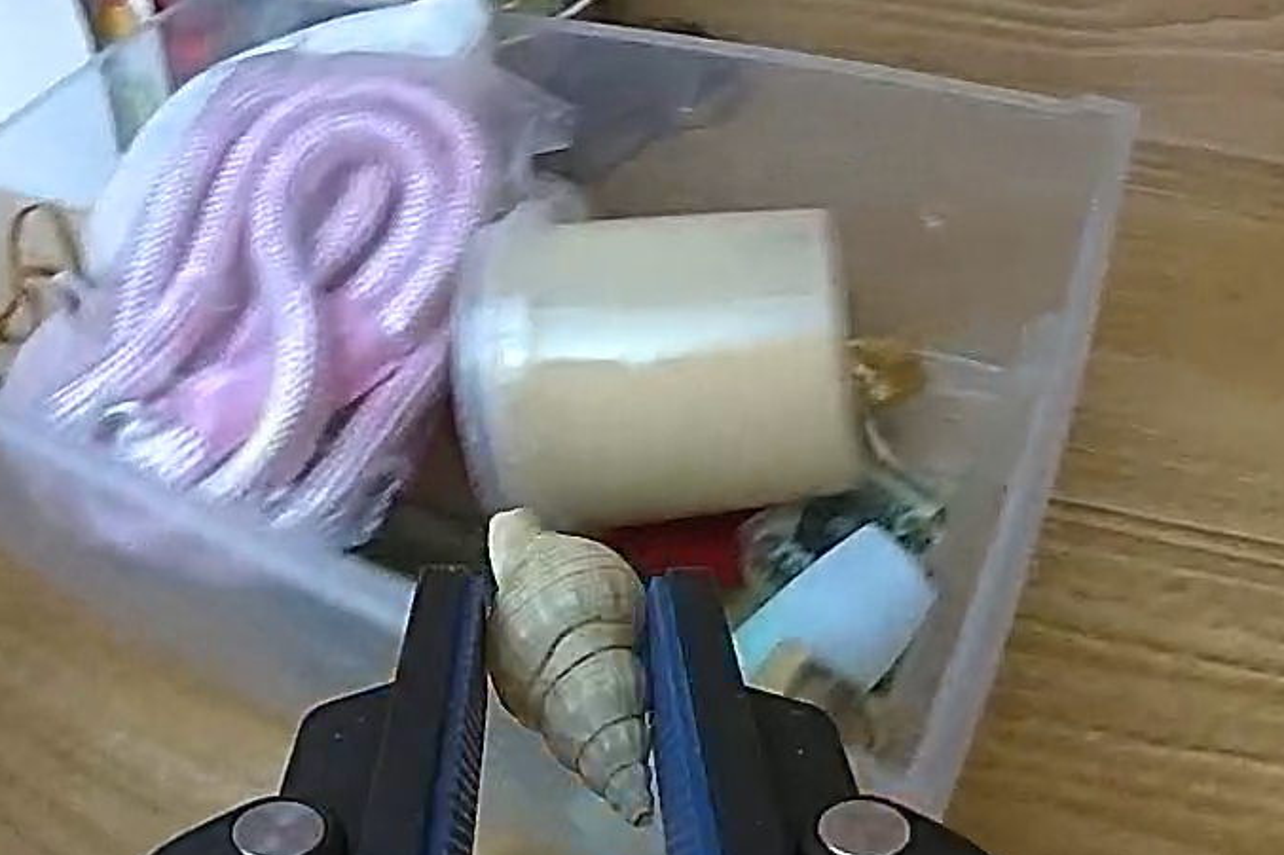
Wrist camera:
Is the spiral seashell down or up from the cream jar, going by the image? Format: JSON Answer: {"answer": "down"}
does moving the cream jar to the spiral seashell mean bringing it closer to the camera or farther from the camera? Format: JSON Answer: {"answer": "closer"}
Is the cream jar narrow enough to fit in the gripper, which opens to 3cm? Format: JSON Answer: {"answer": false}
